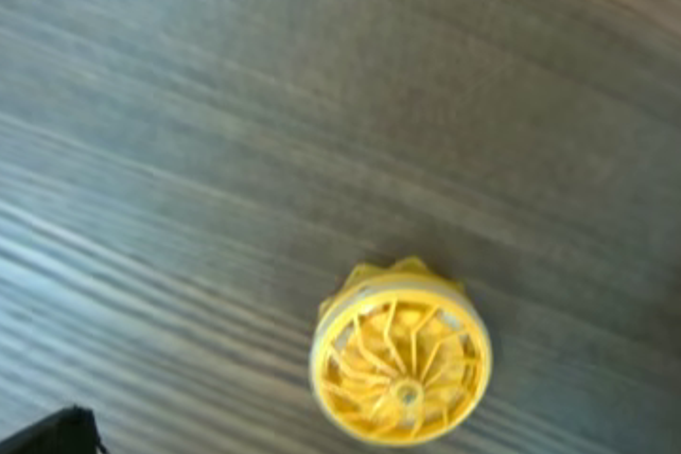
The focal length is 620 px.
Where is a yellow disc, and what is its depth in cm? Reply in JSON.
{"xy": [401, 350], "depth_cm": 17.0}
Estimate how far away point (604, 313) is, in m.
0.197
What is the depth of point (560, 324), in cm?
19.7
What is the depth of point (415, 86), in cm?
17.2
